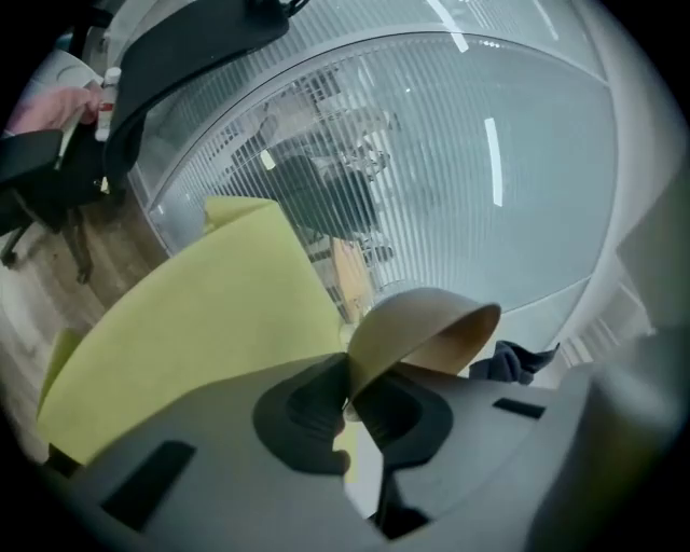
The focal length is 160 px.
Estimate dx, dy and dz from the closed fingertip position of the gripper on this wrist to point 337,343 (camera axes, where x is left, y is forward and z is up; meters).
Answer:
(0.037, 0.478, -0.208)

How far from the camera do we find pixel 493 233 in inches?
17.05

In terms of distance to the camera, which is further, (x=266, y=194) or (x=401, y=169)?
(x=266, y=194)

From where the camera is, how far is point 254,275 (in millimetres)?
309

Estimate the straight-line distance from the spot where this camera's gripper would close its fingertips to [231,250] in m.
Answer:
0.283

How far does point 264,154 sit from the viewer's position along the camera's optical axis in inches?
14.85

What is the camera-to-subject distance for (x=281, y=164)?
15.48 inches

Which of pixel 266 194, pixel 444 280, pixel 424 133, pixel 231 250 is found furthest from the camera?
pixel 444 280

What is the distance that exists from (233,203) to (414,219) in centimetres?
52.5

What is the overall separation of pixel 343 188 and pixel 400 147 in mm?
188

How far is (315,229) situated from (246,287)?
0.288 metres

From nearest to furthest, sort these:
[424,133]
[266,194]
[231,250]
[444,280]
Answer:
1. [231,250]
2. [424,133]
3. [266,194]
4. [444,280]

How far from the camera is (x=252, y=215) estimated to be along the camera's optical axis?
33.0 centimetres

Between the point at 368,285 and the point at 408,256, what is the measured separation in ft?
0.579

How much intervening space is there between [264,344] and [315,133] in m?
0.518

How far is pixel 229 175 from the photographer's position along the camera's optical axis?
16.04 inches

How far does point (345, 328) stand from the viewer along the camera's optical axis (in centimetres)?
61.0

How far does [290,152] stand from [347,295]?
518mm

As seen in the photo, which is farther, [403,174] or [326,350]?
[326,350]

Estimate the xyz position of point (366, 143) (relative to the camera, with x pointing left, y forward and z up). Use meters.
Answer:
(-0.052, 0.351, 0.335)

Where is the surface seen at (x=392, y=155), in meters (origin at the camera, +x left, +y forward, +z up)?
(-0.123, 0.361, 0.309)

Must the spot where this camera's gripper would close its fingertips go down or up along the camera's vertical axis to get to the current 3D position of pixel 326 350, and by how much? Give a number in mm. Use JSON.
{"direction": "down", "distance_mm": 196}

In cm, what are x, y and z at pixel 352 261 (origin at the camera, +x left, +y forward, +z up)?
(-2.1, 55.0, 4.4)

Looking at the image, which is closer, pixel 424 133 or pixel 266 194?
pixel 424 133

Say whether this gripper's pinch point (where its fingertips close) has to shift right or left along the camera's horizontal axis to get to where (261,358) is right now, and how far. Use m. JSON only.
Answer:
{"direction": "left", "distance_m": 0.170}

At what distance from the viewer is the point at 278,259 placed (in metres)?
0.392

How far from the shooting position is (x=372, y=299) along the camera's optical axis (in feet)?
2.047
